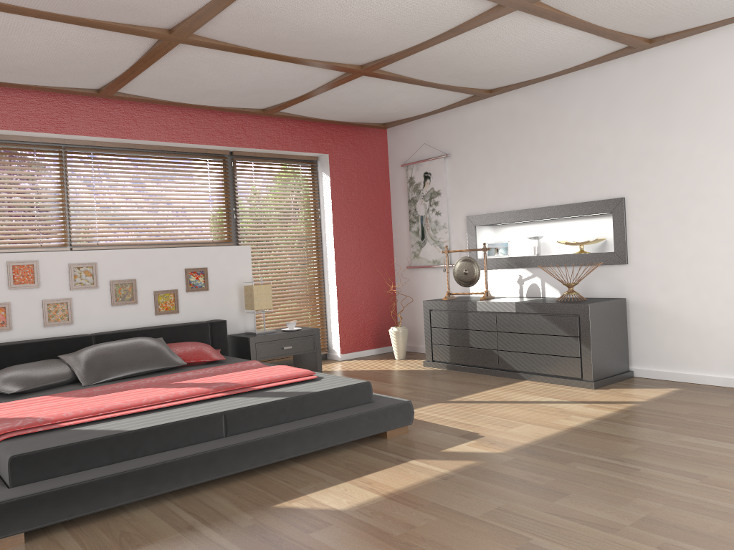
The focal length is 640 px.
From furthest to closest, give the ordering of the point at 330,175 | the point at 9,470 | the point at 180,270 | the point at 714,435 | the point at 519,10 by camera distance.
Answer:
the point at 330,175 > the point at 180,270 > the point at 519,10 > the point at 714,435 > the point at 9,470

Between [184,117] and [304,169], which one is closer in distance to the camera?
[184,117]

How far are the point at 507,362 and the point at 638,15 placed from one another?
2655 mm

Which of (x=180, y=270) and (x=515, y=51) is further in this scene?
(x=180, y=270)

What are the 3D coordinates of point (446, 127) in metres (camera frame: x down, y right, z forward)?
(-1.44, 0.78, 6.23)

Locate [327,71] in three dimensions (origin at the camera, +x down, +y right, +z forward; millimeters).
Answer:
(-1466, -282, 4587)

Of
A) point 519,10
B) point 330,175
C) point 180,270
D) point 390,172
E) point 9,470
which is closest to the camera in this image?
point 9,470

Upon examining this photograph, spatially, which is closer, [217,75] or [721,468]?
[721,468]

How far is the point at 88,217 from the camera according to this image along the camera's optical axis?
516 centimetres

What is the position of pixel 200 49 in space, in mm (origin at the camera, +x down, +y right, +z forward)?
(-1410, -1042, 3975)

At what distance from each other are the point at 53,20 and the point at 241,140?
2.52 meters

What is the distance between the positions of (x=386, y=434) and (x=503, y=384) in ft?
5.17

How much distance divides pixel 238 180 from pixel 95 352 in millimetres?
2355

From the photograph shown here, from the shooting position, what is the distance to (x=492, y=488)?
8.89 ft

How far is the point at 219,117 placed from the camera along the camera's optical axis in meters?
5.69

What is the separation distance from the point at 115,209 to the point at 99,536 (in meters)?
3.41

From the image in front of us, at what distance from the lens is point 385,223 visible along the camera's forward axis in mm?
6884

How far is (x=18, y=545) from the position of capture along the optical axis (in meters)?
2.40

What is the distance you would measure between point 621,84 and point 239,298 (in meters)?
3.59

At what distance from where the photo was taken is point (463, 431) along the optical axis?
3.61m

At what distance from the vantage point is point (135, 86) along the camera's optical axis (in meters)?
4.64

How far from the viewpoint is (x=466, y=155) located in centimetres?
606

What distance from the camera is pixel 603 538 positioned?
2184 mm
